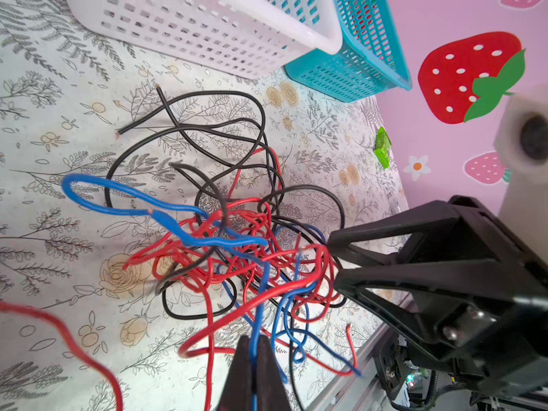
closer to viewer pixel (72, 311) vs pixel (358, 148)	pixel (72, 311)
camera distance pixel (161, 332) minus pixel (95, 383) (inches)	1.3
camera range to pixel (292, 211) (inches)	11.7
pixel (220, 69) depth (inches)	10.2
pixel (358, 148) / pixel (220, 69) distance (inches)	12.4
pixel (520, 387) distance from viewpoint (inches)	4.5
measured distance pixel (292, 211) to pixel (161, 332) (inches)	7.4
